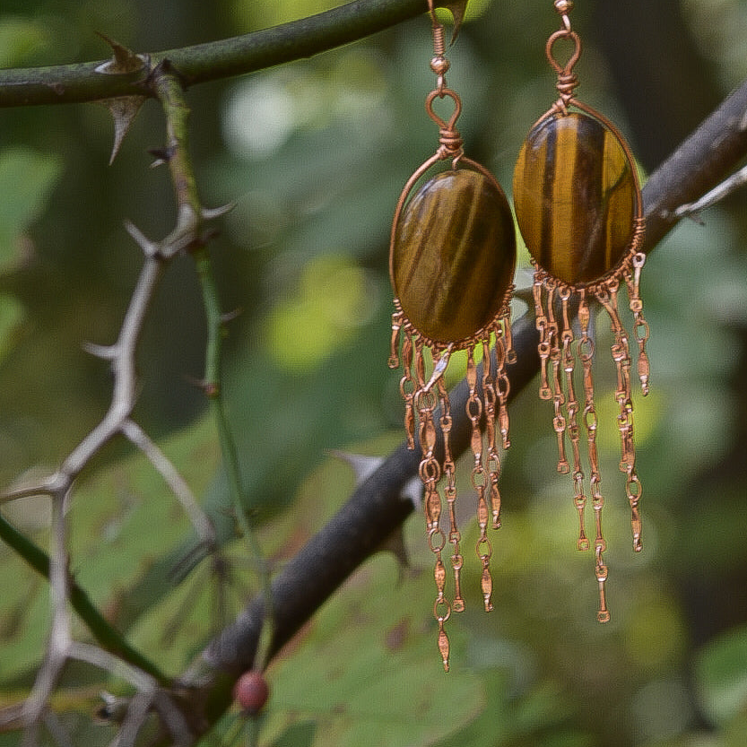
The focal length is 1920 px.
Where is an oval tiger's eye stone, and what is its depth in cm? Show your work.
Pixel: (454, 255)
Endpoints: (442, 343), (465, 168)
Span in pixels = √((465 − 442)² + (343 − 168)²) = 177 px
Physical span ≈ 2.6 cm
Distance = focal length × physical span ÷ span in pixels = 1920 × 2.6 ÷ 177 = 28.2 cm
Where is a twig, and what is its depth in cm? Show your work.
Pixel: (213, 308)
Endpoints: (167, 64), (260, 667)
Span in pixels = √((260 − 167)² + (667 − 64)²) = 610 px
Physical span ≈ 7.7 cm
Distance = focal length × physical span ÷ span in pixels = 1920 × 7.7 ÷ 610 = 24.2 cm
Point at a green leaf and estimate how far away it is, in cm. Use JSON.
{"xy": [372, 680], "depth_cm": 32.8}
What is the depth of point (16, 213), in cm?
39.4
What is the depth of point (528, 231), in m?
0.285
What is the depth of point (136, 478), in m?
0.376
